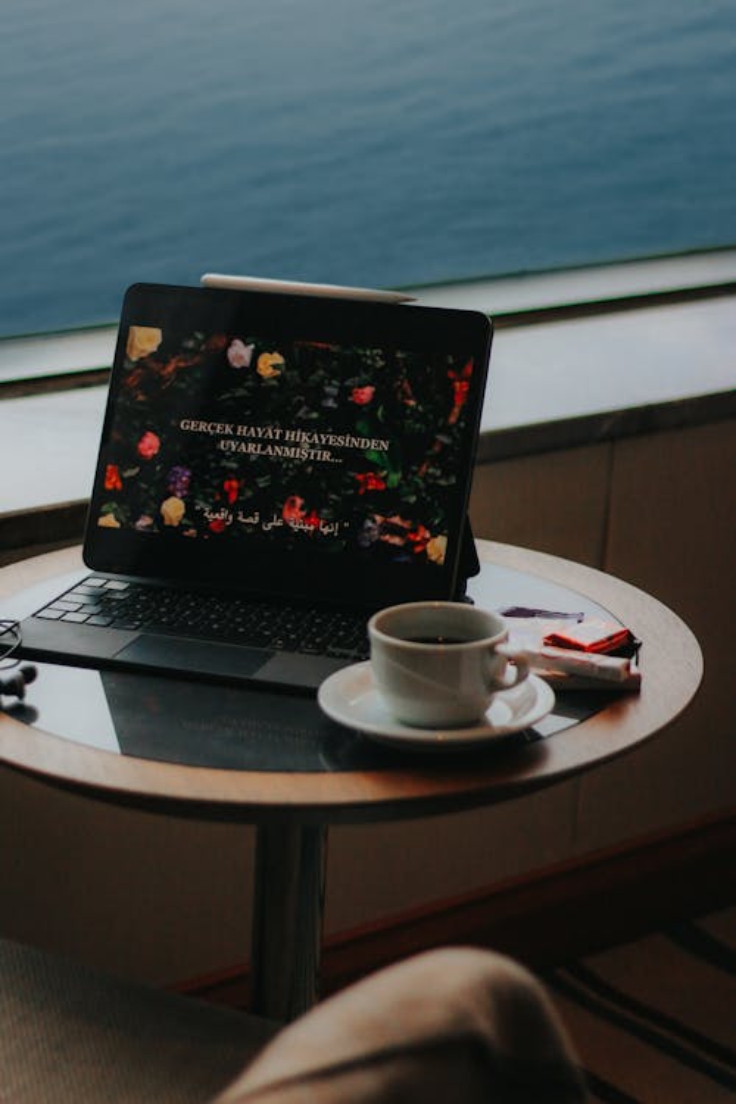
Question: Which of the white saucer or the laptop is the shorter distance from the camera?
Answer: the white saucer

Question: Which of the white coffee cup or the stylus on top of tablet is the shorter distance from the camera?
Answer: the white coffee cup

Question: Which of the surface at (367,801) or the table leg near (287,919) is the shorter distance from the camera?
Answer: the surface at (367,801)

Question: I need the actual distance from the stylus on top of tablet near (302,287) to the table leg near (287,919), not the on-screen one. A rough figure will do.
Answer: approx. 0.5 meters

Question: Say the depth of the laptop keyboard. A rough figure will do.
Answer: approx. 1.6 meters

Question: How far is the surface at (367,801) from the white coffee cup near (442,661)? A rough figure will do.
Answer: approx. 0.1 meters

